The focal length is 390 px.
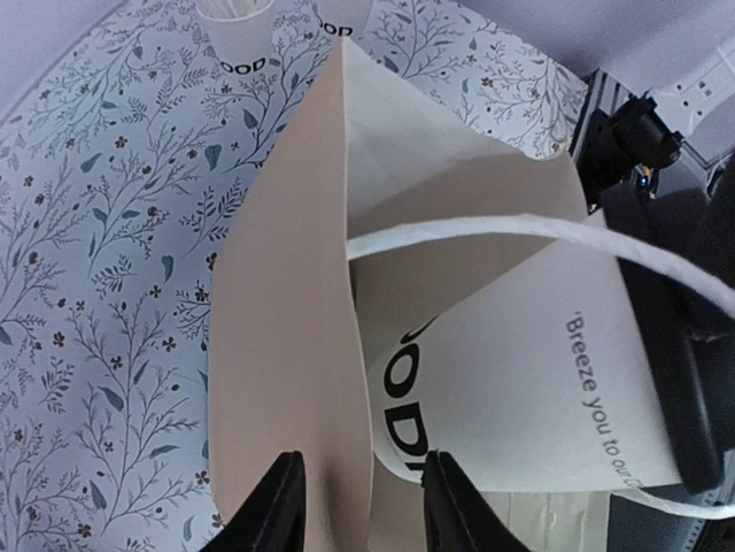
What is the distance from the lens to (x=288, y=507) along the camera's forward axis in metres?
0.077

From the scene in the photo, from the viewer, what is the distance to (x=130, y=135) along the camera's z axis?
1.279ft

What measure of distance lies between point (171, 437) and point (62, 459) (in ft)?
0.459

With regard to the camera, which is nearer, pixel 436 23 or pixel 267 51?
pixel 267 51

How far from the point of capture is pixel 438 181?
191 mm

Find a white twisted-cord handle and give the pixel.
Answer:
(517, 229)

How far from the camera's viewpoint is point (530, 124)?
46.7cm

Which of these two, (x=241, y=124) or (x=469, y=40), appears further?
(x=469, y=40)

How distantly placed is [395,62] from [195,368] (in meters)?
0.433

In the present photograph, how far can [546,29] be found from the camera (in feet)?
1.709

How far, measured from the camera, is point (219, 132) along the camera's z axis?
40.5 centimetres

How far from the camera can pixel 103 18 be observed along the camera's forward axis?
434 millimetres

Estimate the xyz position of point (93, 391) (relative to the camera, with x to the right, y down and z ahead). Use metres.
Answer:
(-0.272, 0.122, 0.317)

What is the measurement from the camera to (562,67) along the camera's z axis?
515 mm

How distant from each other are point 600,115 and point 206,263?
579 mm

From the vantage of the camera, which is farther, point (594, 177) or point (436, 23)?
point (436, 23)

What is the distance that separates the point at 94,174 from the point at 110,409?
0.865 ft

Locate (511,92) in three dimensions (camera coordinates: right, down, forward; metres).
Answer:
(0.204, -0.246, 0.479)

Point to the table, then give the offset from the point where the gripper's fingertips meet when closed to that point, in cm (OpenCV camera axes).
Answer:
[103, 229], offset (-28.3, -9.6, 26.6)
